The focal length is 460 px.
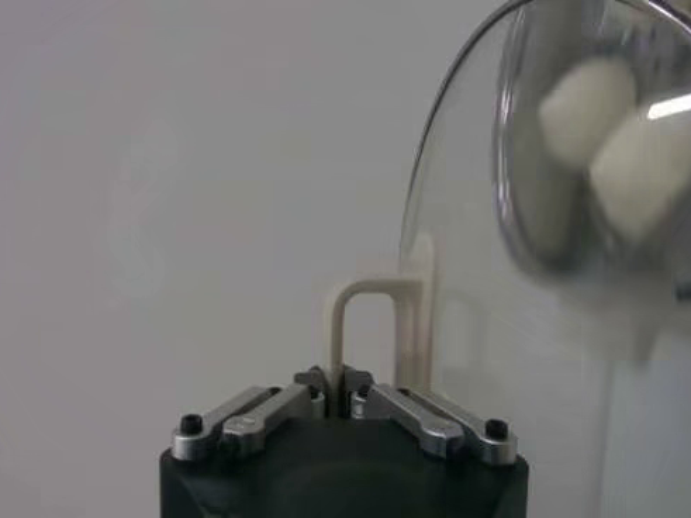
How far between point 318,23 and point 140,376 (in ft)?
1.61

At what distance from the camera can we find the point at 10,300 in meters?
0.57

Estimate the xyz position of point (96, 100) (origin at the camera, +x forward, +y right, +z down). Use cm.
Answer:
(55.9, -31.4, -19.9)

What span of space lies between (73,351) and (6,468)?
188 millimetres

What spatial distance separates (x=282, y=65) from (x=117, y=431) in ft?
1.66

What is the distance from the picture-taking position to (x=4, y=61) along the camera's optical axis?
0.56 meters

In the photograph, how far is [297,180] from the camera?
56.4 cm

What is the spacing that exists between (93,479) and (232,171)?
17.30 inches

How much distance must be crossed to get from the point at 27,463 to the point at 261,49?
0.61m

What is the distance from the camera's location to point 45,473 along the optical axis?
578mm

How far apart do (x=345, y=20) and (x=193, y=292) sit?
0.38 metres

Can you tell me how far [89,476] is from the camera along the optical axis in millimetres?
577

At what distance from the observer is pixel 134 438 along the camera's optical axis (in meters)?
0.57

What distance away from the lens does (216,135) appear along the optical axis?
0.56 m

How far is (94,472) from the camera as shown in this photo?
1.893 feet

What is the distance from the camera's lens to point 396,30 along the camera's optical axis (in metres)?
0.55

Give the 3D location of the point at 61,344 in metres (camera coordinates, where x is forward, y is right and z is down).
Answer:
(0.574, -0.370, 0.111)

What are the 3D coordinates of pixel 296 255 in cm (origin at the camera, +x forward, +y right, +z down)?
(56.6, -6.2, -0.4)
